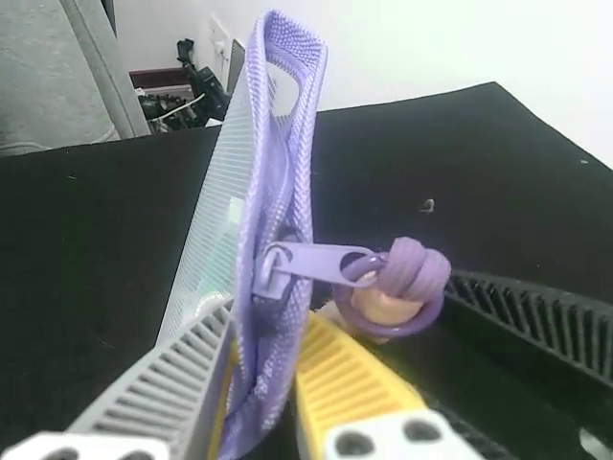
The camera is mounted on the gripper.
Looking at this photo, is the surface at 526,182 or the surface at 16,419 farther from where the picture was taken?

The surface at 526,182

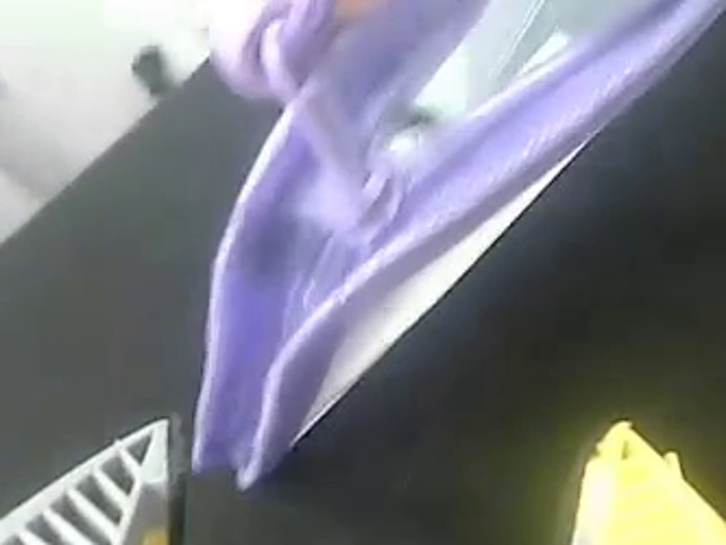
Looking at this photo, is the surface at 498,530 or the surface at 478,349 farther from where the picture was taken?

The surface at 478,349

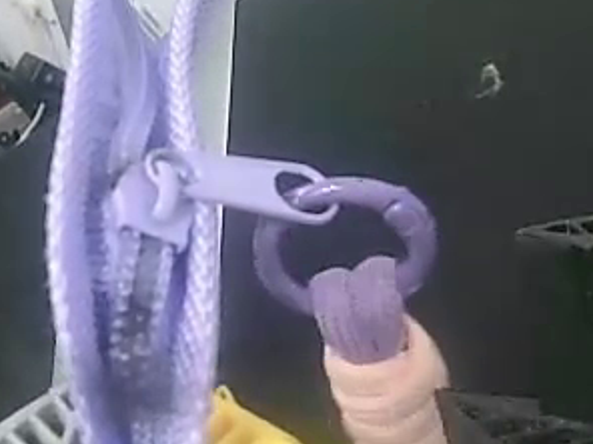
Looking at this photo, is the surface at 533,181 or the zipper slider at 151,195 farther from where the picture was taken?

The surface at 533,181

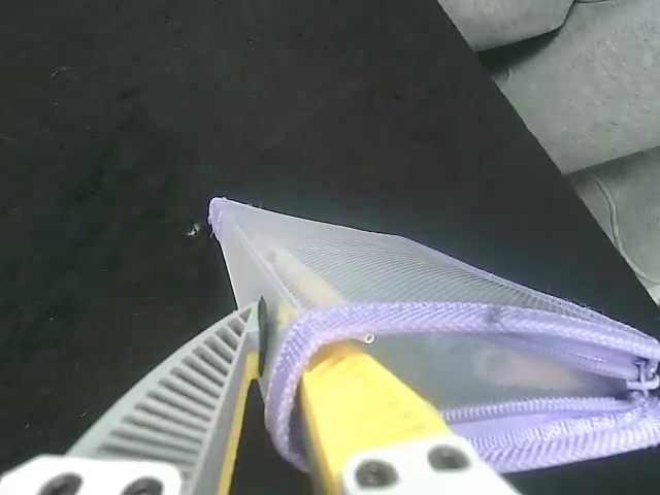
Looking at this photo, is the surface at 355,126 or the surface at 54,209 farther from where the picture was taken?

The surface at 355,126

